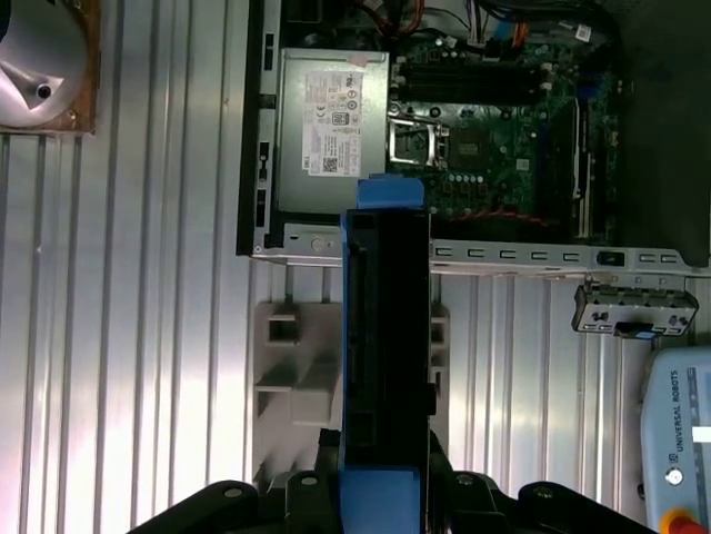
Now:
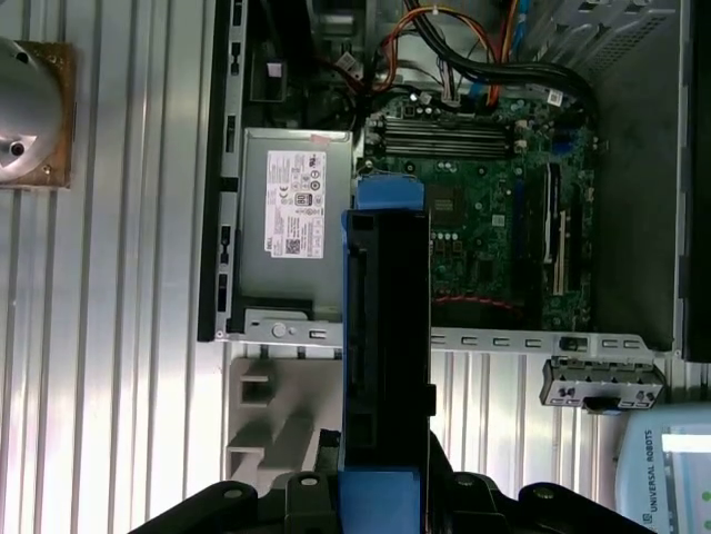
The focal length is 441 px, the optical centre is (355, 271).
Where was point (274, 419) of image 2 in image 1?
[300, 363]
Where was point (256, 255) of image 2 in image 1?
[293, 173]
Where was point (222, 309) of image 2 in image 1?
[261, 225]
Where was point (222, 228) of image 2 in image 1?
[261, 144]
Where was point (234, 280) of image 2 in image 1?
[273, 196]
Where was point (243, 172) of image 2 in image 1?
[281, 92]
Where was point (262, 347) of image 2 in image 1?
[287, 292]
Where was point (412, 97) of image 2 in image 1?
[437, 41]
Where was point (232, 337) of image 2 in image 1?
[271, 252]
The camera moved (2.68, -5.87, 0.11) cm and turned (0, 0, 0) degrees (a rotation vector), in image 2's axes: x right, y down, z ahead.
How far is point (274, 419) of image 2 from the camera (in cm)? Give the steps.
In image 1: (300, 363)
Lens distortion: small
With the camera's turn undone = (300, 363) rotated by (0, 0, 0) degrees = (300, 363)
Parallax in y = 363 - 419 = -56 px
Pixels from centre = 363 - 271 = 92 px
Depth = (focal length * move down - pixels from centre * move ahead) / parallax = (441 * (-5.87) - 92 * 0.11) / (-56) = (-2588.67 - 10.12) / (-56) = -2598.79 / (-56) = 46.4 cm
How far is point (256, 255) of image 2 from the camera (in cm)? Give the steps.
In image 1: (293, 173)
Lens distortion: small
With the camera's turn undone = (293, 173) rotated by (0, 0, 0) degrees = (293, 173)
Parallax in y = 173 - 255 = -82 px
Pixels from centre = 173 - 271 = -98 px
Depth = (focal length * move down - pixels from centre * move ahead) / parallax = (441 * (-5.87) - (-98) * 0.11) / (-82) = (-2588.67 - (-10.78)) / (-82) = -2577.89 / (-82) = 31.4 cm
